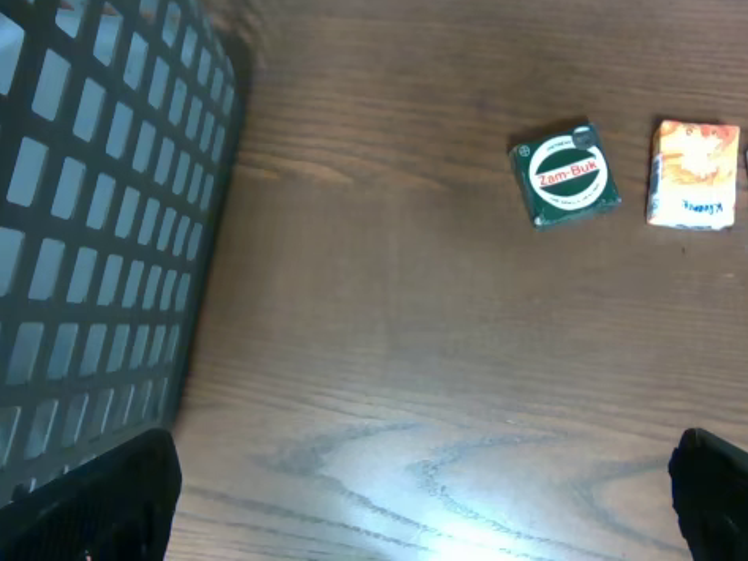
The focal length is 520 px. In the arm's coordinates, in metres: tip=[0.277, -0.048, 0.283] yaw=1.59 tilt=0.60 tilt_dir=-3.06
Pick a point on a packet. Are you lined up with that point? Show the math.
Packet: pixel (691, 199)
Spot straight below the gripper: (435, 380)
Offset right in the image: about 0.182 m
Offset up in the image: about 0.129 m
Image right, in the arm's axes = (cos(yaw), sin(yaw)) = (cos(1.59), sin(1.59)) = (-0.019, 1.000)
Image up, in the arm's axes = (-sin(yaw), cos(yaw)) = (-1.000, -0.019)
Move = offset right * image right + offset up * image up = 0.182 * (-0.019, 1.000) + 0.129 * (-1.000, -0.019) = (-0.132, 0.180) m
Goal = tip + move = (0.277, -0.048) + (-0.132, 0.180) = (0.145, 0.132) m
Length of the move = sqrt((-0.132)^2 + 0.180^2) = 0.223 m
Lined up (within 0.02 m)? 0.223 >= 0.02, so no
